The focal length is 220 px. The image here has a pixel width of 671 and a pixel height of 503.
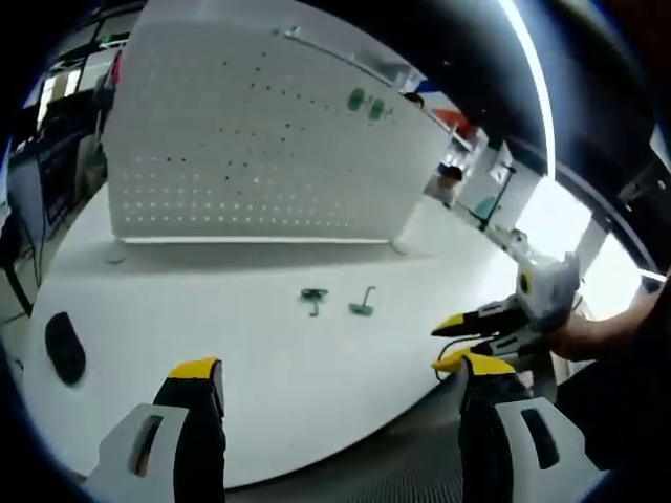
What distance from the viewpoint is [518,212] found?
3.64 metres

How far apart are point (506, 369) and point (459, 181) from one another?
2526mm

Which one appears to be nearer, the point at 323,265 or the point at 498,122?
the point at 323,265

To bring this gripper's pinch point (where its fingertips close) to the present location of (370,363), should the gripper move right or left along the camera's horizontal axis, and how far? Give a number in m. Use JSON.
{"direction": "right", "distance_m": 0.048}

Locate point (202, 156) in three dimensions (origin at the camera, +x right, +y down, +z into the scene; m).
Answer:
(-0.204, -0.150, 0.266)

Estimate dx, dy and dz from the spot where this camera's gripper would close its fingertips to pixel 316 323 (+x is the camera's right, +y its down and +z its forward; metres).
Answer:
(-0.031, 0.049, 0.195)

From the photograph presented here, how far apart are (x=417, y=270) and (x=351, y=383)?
0.40 meters

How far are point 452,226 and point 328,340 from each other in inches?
49.20

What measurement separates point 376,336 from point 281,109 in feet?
1.27

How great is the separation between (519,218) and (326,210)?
5115 mm

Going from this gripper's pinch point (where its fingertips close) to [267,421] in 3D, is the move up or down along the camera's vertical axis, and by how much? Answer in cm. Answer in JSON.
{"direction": "down", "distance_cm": 12.3}

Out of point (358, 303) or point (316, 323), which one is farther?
point (358, 303)

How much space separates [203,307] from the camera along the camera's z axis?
259 mm

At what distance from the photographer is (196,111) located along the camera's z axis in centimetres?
21.6

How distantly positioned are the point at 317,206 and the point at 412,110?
0.980 ft

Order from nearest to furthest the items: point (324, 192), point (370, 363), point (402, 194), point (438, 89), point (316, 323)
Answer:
point (370, 363), point (316, 323), point (324, 192), point (402, 194), point (438, 89)

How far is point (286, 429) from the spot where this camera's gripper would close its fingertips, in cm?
15.2

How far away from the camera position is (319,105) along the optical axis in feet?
0.99

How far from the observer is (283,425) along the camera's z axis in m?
0.18

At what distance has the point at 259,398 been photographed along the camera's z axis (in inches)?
7.74

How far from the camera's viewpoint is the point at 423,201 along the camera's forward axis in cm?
152.1

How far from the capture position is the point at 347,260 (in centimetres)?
49.2

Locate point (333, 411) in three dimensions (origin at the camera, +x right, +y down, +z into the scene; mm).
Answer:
(-5, 181, 215)

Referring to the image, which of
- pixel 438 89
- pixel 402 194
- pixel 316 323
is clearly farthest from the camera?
pixel 438 89

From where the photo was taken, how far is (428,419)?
23.2 centimetres

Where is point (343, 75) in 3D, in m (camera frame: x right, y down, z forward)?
(0.008, -0.298, 0.280)
